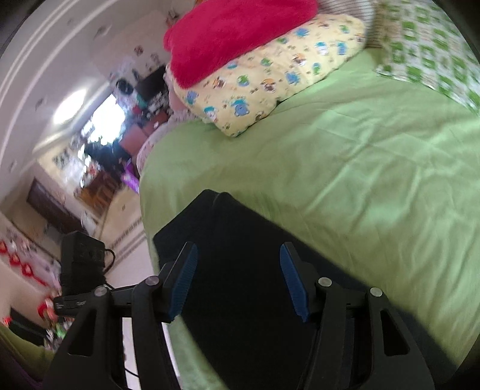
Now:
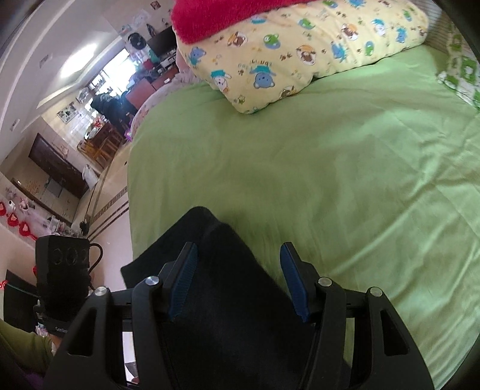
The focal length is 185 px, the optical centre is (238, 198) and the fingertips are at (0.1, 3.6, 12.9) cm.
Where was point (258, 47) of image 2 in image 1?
[234, 86]
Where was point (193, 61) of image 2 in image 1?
[190, 101]
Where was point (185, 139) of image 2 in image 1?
[188, 162]
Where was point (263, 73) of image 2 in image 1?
[240, 105]
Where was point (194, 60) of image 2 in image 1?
[191, 101]
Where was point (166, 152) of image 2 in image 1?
[174, 173]
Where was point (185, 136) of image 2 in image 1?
[188, 160]
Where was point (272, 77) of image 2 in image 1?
[246, 107]
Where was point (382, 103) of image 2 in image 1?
[328, 106]
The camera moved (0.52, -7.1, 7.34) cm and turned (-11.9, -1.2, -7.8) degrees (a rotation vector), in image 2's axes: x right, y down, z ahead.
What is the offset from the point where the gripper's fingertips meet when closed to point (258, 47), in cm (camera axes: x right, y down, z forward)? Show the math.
In image 1: (234, 86)
Lens distortion: too large to triangulate
Estimated depth ≈ 18.8 cm
Right of the camera ≈ 2.7 cm
Down from the camera ≈ -20.5 cm
From the fingertips = (right, down, depth) - fingertips = (2.7, -20.5, 18.8) - (0.1, 3.6, 12.9) = (2.6, -24.1, 5.9) cm
Between the fingers? no
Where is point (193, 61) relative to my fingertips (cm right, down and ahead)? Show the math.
In image 1: (190, 101)
Lens distortion: too large to triangulate
Estimated depth ≈ 21.6 cm
Right of the camera ≈ -6.8 cm
Down from the camera ≈ -20.6 cm
From the fingertips = (right, down, depth) - fingertips = (-6.8, -20.6, 21.6) - (0.1, 3.6, 12.9) = (-6.9, -24.2, 8.7) cm
Between the fingers? no
